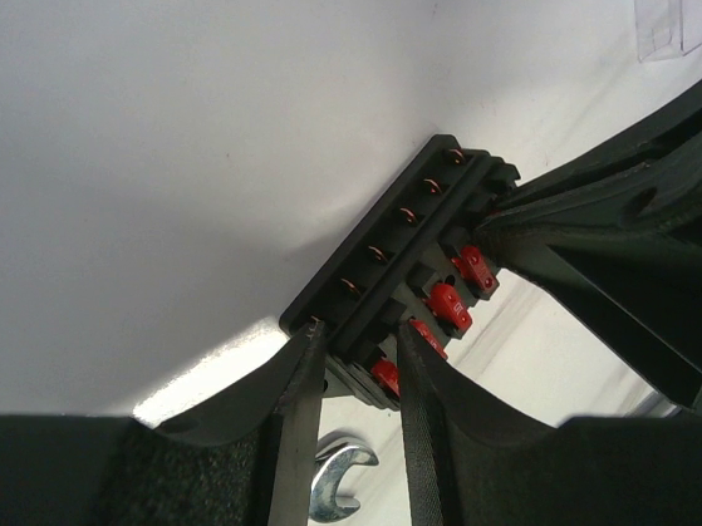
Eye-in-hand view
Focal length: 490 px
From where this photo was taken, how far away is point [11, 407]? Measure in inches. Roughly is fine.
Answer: 5 in
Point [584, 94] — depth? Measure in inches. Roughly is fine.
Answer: 9 in
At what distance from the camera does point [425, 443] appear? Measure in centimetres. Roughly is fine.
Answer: 8 cm
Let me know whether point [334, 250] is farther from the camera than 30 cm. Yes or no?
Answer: no
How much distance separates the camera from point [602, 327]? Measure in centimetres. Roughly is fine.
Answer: 15 cm
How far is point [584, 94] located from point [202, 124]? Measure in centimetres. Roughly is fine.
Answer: 19 cm
